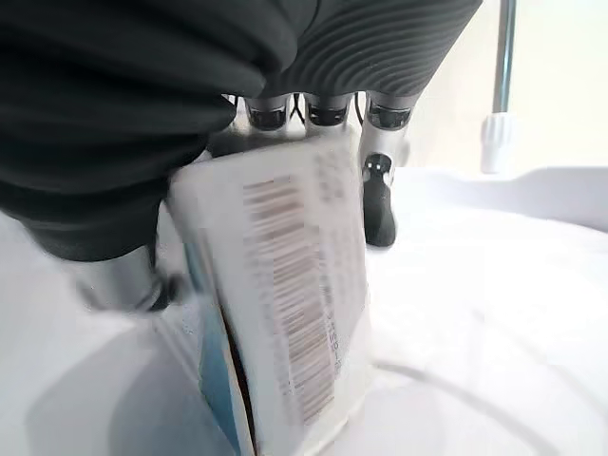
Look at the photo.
Query: distance from camera to point 522,120, in mm?
Result: 488 millimeters
